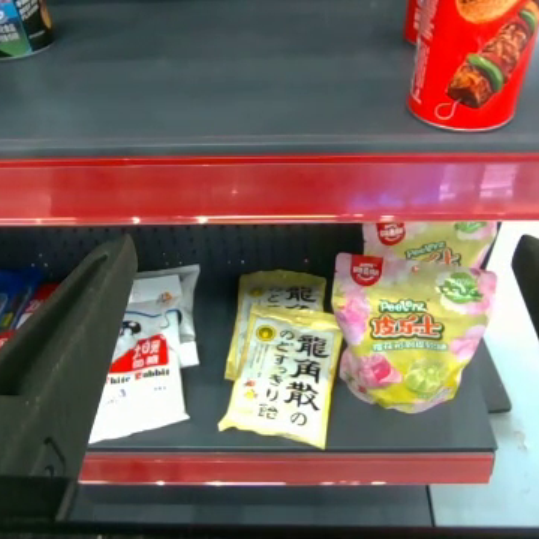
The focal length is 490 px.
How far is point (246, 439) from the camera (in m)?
0.616
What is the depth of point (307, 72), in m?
0.369
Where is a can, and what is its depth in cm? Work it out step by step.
Pixel: (476, 32)
Endpoints: (416, 52), (525, 69)
Apparent span = √((525 − 416)² + (69 − 52)²) = 110 px
True span ≈ 6.1 cm
Distance = focal length × true span / apparent span = 490 × 6.1 / 110 = 27.2 cm
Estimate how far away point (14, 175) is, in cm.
29.0
